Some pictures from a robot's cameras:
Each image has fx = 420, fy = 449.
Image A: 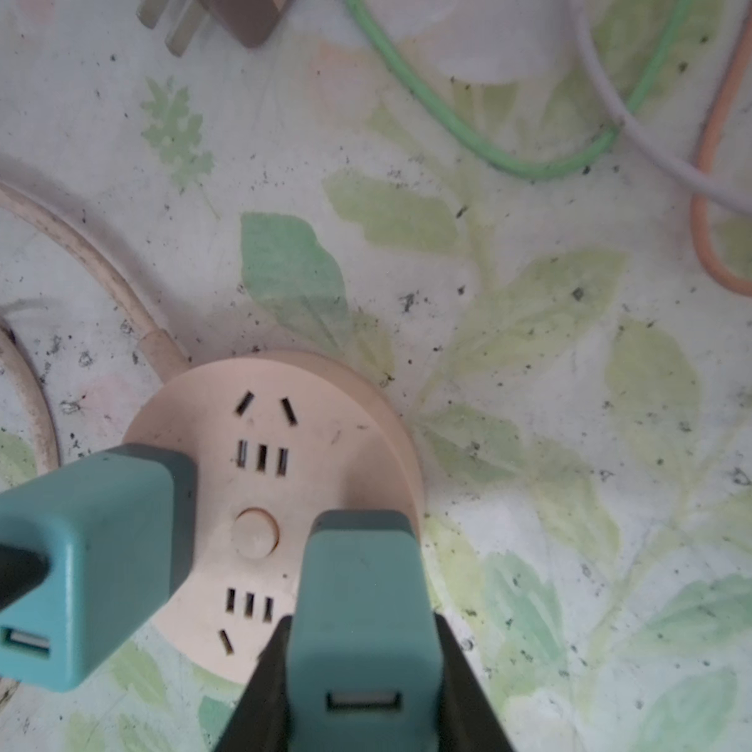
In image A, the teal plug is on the left.
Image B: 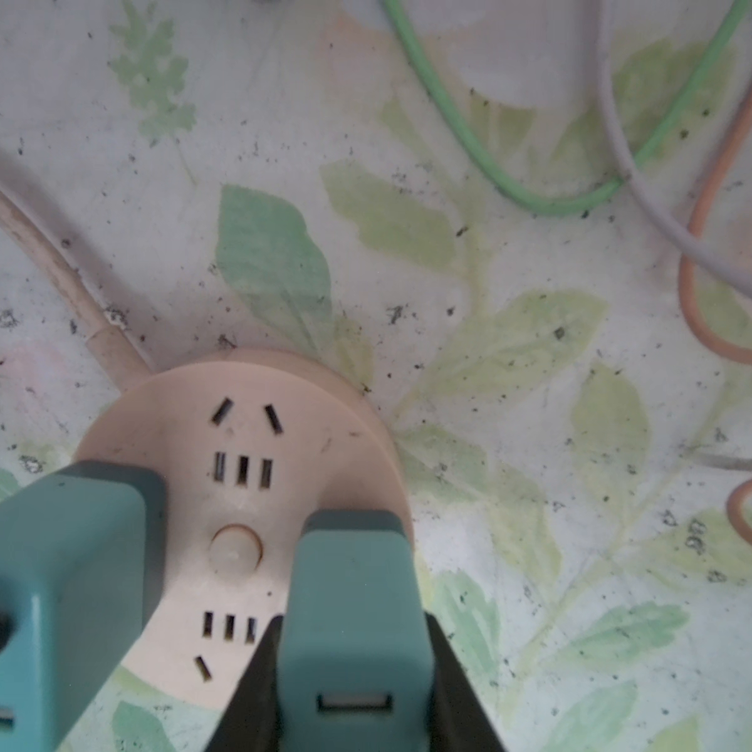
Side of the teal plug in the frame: left.
